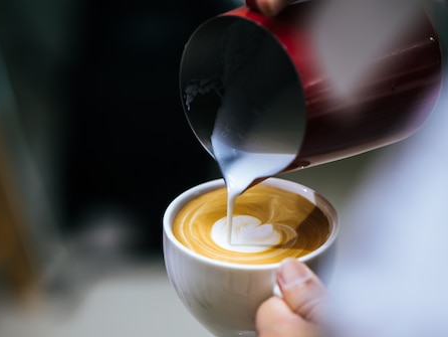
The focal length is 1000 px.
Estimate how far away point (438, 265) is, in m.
0.50
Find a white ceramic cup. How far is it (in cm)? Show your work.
Position in the image: (233, 281)
Edges: (179, 297), (338, 220)
Apparent size = sqrt((338 - 179)^2 + (297 - 220)^2) = 177 px
Physical size ≈ 9.6 cm
Distance from the camera = focal length * physical size / apparent size = 1000 * 9.6 / 177 = 54.2 cm
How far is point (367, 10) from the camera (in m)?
0.52
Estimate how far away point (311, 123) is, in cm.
50.5
